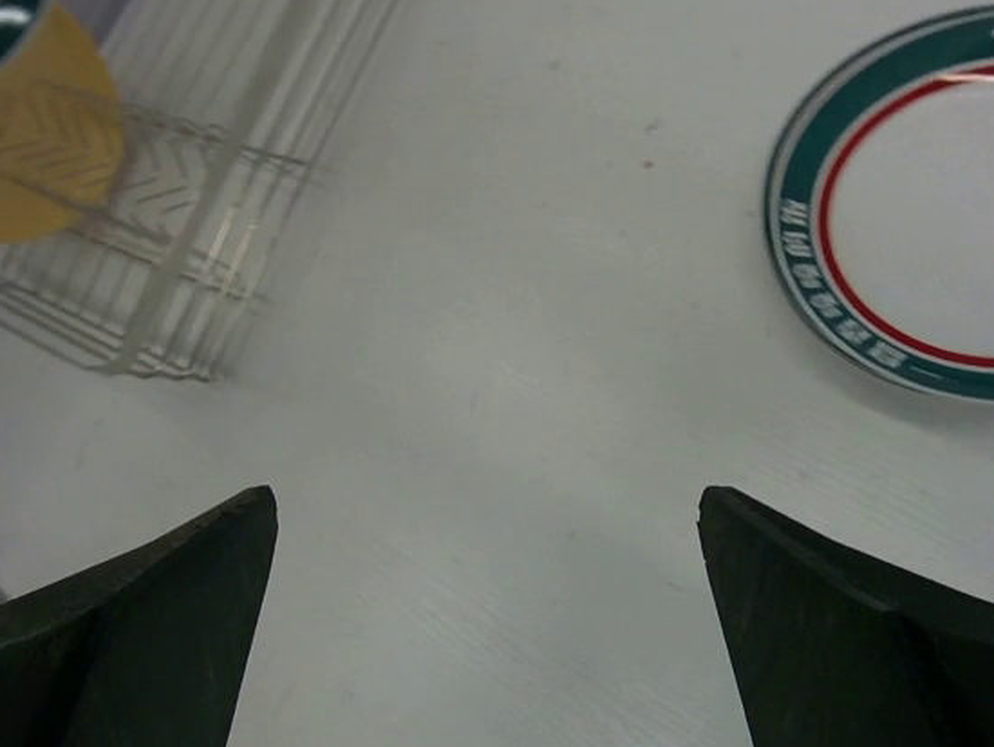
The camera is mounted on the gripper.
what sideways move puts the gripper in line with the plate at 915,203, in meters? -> right by 0.219 m
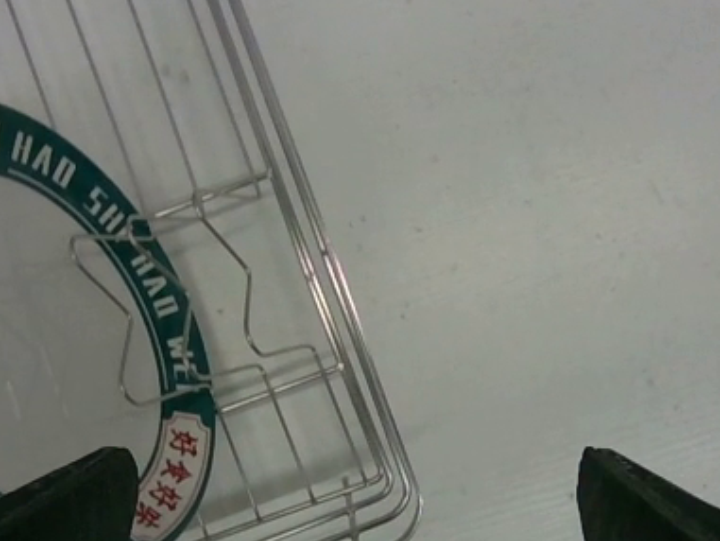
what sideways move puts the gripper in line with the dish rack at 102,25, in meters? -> left by 0.148 m
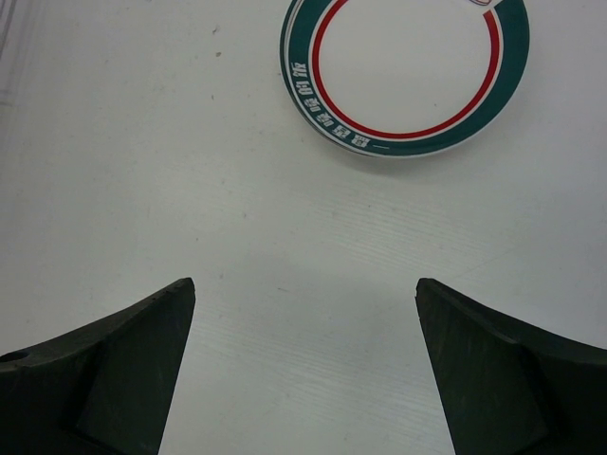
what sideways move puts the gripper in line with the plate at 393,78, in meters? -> right by 0.082 m
